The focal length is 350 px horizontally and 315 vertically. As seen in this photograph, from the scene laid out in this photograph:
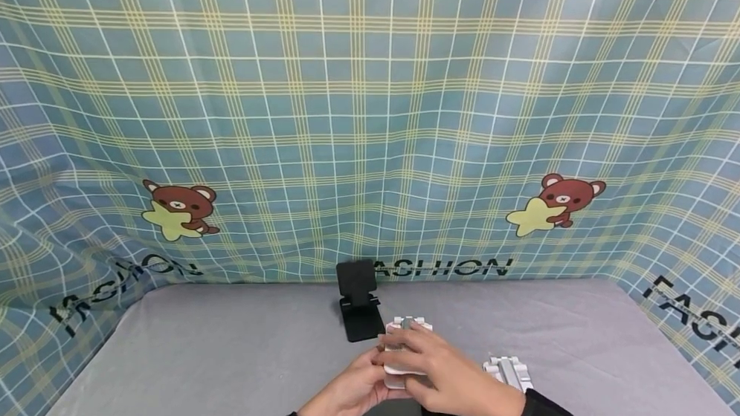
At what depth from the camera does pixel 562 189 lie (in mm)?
570

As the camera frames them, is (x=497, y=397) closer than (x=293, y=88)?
Yes

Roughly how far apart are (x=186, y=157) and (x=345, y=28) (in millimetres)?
285

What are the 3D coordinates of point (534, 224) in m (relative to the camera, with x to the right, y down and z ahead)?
(0.298, 0.032, 0.619)

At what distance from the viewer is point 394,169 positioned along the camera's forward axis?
57.1cm

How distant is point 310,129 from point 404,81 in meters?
0.143

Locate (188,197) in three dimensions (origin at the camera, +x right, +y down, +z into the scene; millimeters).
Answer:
(-276, -18, 545)

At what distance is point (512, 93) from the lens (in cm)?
46.8

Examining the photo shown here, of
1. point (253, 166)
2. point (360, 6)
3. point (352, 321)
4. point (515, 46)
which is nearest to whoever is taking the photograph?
point (360, 6)

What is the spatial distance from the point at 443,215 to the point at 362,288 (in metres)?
0.207

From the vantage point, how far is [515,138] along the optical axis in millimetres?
503

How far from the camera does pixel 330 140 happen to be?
503 mm

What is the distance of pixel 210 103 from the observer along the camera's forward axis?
456 millimetres

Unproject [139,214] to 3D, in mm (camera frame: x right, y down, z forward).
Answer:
(-386, 13, 600)

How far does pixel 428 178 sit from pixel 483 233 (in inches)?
6.72

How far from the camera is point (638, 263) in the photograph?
0.691m

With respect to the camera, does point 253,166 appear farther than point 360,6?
Yes

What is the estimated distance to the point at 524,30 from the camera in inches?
17.21

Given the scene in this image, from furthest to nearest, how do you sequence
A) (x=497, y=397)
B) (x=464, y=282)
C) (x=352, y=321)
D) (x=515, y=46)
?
(x=464, y=282)
(x=352, y=321)
(x=515, y=46)
(x=497, y=397)

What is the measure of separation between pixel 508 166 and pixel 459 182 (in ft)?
0.259

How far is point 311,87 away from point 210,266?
46.0cm

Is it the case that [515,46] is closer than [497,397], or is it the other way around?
[497,397]

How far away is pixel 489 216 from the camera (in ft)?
1.989
